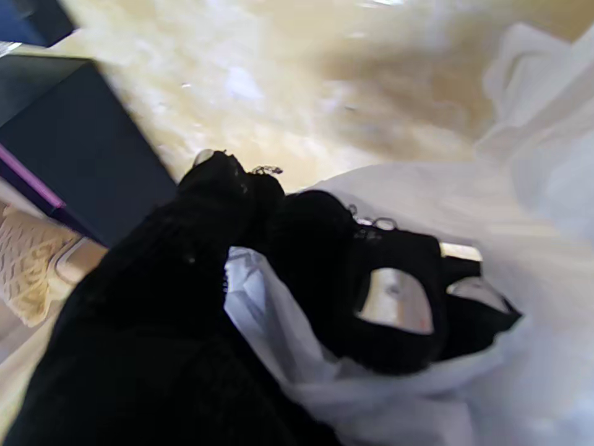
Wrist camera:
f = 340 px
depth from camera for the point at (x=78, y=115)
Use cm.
approximately 20.4 centimetres
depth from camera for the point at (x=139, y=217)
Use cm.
approximately 26.6 centimetres
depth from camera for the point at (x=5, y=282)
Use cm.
approximately 54.3 centimetres
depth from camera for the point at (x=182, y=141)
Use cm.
approximately 22.6 centimetres
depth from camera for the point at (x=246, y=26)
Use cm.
approximately 13.4 centimetres
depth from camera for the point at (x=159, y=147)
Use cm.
approximately 24.9 centimetres
